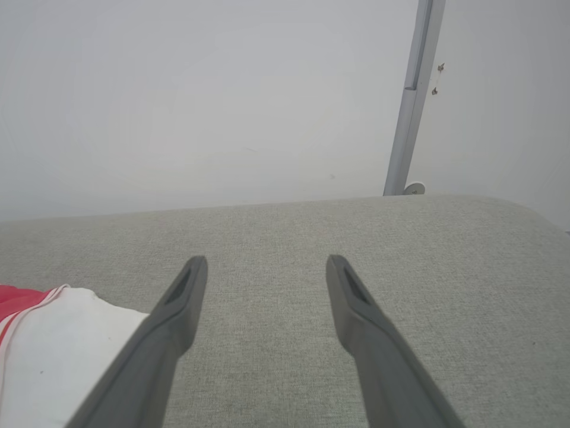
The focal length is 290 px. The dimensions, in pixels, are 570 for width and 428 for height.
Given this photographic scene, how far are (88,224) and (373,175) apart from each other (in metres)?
0.48

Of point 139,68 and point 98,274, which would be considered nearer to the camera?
point 98,274

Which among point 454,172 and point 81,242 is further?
point 454,172

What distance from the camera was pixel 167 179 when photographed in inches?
20.73

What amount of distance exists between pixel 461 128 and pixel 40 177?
0.80 meters

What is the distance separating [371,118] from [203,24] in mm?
302

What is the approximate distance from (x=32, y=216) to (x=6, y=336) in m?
0.46

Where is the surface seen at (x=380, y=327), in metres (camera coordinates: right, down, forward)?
(0.024, 0.029, 0.077)

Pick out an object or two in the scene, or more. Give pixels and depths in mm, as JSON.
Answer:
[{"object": "pale vertical pole", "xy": [412, 101], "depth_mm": 549}]

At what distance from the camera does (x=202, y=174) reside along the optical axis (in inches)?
20.91

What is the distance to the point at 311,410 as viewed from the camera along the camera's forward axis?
0.611 ft

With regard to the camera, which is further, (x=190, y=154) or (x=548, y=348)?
(x=190, y=154)

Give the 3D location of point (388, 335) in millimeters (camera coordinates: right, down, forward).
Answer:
(25, 30, 74)

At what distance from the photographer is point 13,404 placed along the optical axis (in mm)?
165

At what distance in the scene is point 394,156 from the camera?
58.4 cm

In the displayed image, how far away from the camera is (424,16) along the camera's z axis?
0.47 meters

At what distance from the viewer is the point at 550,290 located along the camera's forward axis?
27.1 cm

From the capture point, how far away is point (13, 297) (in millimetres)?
228
